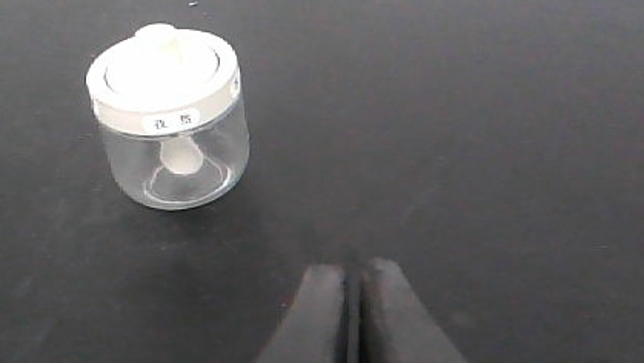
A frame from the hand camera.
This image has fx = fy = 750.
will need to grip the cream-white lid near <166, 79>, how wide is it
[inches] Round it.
About 3 inches.
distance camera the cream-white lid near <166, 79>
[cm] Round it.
About 40 centimeters.
